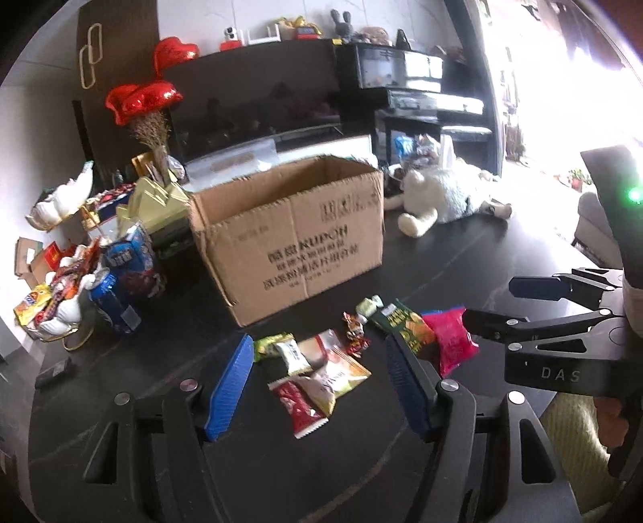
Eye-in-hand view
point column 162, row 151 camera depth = 1.183 m
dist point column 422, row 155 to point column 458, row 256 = 0.351 m
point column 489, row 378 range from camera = 0.207 m
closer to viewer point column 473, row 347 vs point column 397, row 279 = point column 473, row 347
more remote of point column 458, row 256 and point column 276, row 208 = point column 458, row 256
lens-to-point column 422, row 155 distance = 0.569 m
